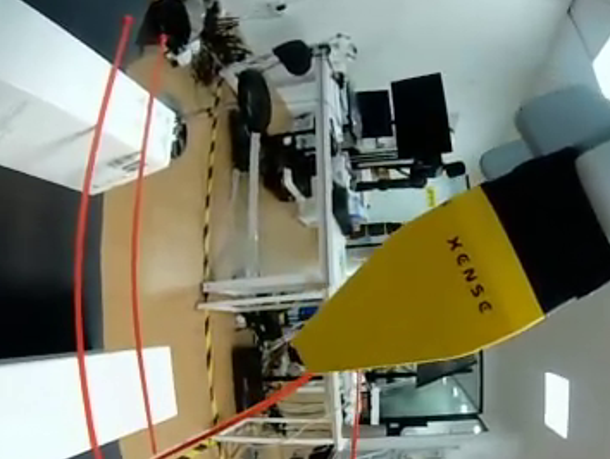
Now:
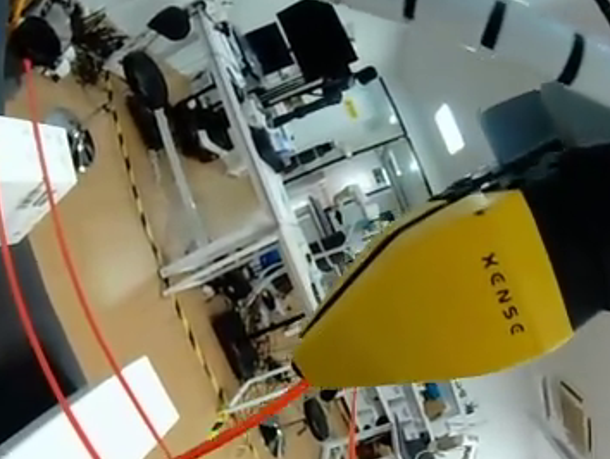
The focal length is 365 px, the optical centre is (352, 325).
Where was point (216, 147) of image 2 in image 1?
[295, 190]
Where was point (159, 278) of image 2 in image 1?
[200, 290]
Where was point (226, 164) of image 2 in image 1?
[299, 210]
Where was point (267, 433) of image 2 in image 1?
out of view
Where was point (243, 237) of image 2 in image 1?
[291, 283]
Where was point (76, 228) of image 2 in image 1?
[148, 209]
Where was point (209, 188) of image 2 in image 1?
[275, 227]
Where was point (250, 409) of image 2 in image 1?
[238, 443]
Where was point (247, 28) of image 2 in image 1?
[360, 87]
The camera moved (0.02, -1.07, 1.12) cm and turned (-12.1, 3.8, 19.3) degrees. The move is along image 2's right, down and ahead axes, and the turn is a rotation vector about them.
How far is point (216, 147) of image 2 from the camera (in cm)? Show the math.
In image 1: (295, 190)
Lens distortion: too large to triangulate
Estimated depth ≈ 263.3 cm
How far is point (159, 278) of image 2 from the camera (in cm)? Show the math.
In image 1: (200, 290)
Lens distortion: too large to triangulate
Estimated depth ≈ 174.2 cm
